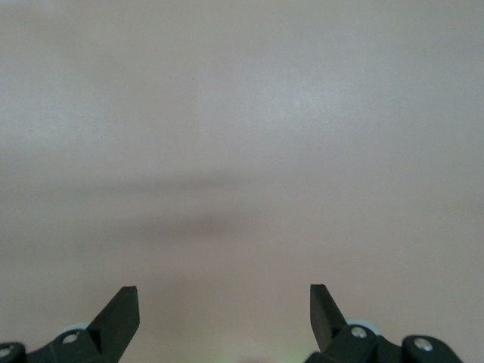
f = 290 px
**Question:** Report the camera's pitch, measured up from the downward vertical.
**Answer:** Around 10°.

